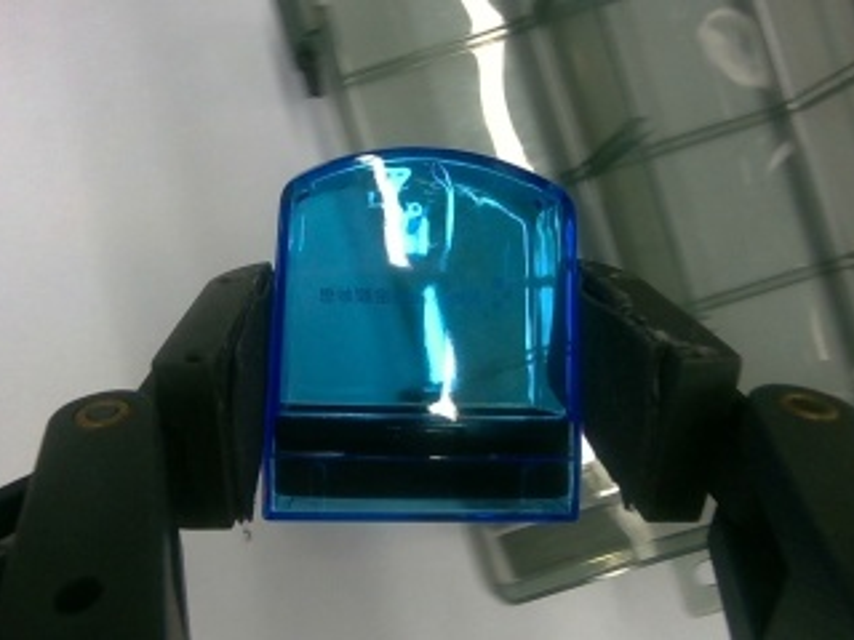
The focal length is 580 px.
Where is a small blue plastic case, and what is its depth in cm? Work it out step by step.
Position in the image: (425, 433)
Edge pixels: (421, 150), (421, 518)
Apparent size = 518 - 150 = 368 px
Actual size ~ 5.4 cm
Depth = focal length * actual size / apparent size = 580 * 5.4 / 368 = 8.5 cm
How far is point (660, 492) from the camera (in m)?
0.08
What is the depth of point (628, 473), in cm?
7.9
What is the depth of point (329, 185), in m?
0.09
